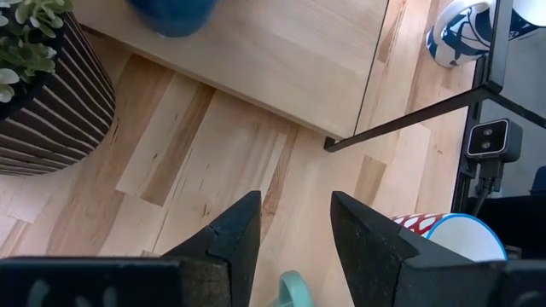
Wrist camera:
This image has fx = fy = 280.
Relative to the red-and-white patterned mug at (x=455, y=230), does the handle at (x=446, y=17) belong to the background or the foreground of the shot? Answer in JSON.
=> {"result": "the background"}
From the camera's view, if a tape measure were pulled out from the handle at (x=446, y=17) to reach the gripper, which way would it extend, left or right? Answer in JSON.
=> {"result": "left"}
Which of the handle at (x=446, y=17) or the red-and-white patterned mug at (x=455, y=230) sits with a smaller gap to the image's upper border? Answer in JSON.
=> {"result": "the handle"}
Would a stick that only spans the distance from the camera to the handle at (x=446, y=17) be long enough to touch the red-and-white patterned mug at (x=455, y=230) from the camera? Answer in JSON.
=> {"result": "yes"}
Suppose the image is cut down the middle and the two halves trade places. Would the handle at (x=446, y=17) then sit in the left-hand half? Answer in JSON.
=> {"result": "yes"}
